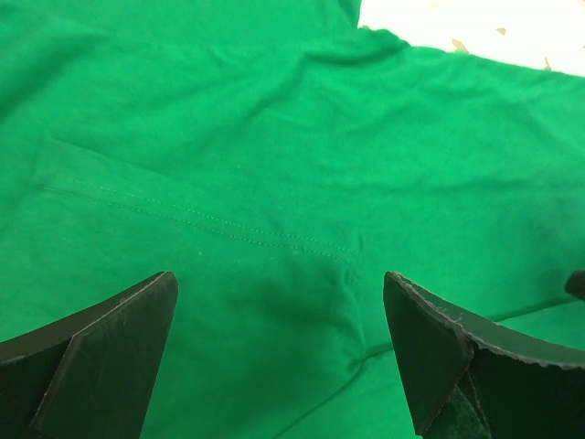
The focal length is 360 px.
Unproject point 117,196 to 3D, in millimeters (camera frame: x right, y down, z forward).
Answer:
(-83, -12, 163)

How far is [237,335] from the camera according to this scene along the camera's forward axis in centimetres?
16.5

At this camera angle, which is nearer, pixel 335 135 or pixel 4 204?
pixel 4 204

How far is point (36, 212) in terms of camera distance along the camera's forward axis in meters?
0.150

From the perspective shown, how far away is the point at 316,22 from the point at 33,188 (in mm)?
189

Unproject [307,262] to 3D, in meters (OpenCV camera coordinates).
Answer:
(0.005, 0.021, 0.182)

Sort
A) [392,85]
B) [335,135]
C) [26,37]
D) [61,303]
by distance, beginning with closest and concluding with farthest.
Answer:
[61,303]
[26,37]
[335,135]
[392,85]

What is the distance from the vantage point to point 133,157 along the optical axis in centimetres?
17.1

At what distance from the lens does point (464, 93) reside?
0.899 feet

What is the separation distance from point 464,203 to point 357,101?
0.102 metres

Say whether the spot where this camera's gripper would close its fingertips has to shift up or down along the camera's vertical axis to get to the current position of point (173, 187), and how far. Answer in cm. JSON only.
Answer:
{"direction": "up", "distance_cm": 4.1}

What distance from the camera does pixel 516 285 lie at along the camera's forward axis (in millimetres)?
249

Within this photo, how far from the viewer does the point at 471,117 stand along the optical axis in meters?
0.271

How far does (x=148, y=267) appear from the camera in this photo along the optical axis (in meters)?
0.156

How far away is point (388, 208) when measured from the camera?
217mm

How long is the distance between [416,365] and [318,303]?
0.077 meters

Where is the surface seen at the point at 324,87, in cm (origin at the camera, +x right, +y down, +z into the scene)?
(1.6, -8.5, 22.2)

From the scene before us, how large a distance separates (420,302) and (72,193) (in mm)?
151

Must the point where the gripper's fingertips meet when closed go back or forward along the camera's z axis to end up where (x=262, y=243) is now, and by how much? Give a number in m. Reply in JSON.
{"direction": "forward", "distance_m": 0.028}

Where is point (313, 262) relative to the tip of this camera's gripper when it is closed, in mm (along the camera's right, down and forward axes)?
(16, -4, 35)

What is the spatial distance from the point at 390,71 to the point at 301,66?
0.229ft

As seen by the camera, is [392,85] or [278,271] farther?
[392,85]

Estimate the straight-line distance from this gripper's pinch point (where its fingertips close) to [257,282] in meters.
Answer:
0.026

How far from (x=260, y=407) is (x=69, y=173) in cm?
13.8

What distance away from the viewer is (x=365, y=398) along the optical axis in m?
0.188

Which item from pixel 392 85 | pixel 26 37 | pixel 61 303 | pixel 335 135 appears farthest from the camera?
pixel 392 85
